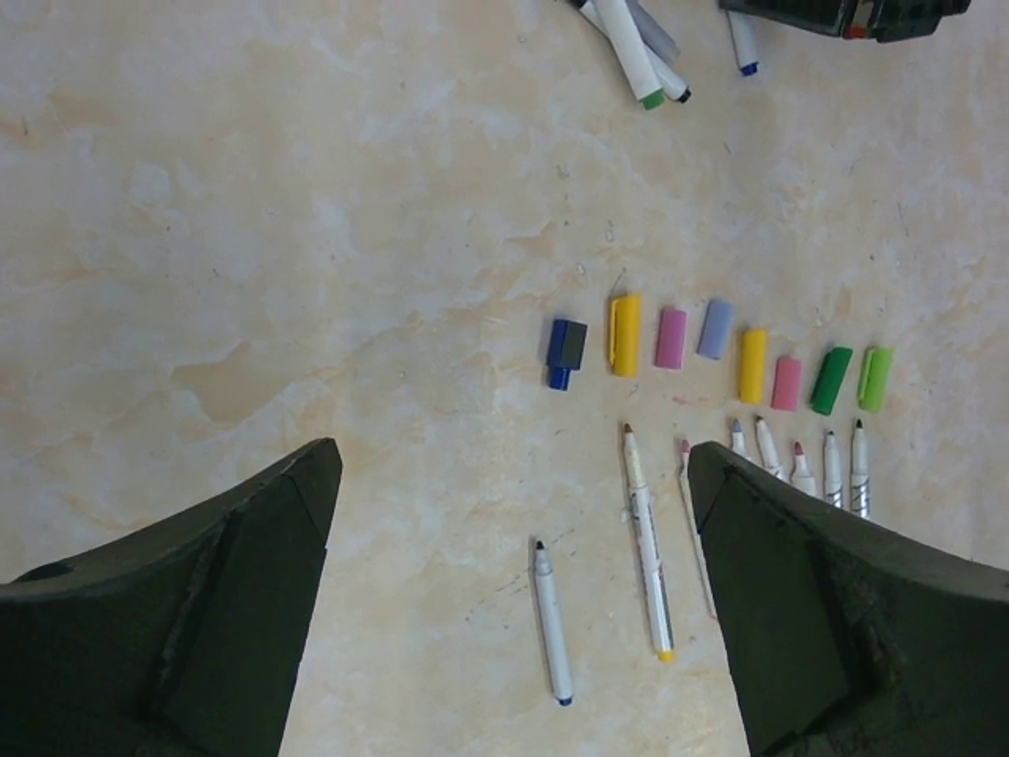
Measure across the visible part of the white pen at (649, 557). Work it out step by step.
Actual span ≈ 13.2 cm
Edge pixels: (628, 424), (666, 661)
Apparent span = sqrt((666 - 628)^2 + (661 - 424)^2) = 240 px
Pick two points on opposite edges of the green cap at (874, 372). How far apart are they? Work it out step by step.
Actual span ≈ 4.1 cm
Edge pixels: (866, 410), (881, 347)
Apparent span = sqrt((881 - 866)^2 + (410 - 347)^2) = 65 px
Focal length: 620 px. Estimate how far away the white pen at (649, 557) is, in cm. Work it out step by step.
Depth = focal length * actual span / apparent span = 620 * 13.2 / 240 = 34.1 cm
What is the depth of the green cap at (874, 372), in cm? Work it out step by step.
Depth = focal length * actual span / apparent span = 620 * 4.1 / 65 = 39.1 cm
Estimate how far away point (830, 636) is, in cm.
8.2
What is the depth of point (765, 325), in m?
0.355
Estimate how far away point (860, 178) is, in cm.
38.0
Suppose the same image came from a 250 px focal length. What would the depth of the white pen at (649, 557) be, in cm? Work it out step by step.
Depth = focal length * actual span / apparent span = 250 * 13.2 / 240 = 13.8 cm
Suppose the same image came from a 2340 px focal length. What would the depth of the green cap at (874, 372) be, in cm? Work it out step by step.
Depth = focal length * actual span / apparent span = 2340 * 4.1 / 65 = 147.6 cm
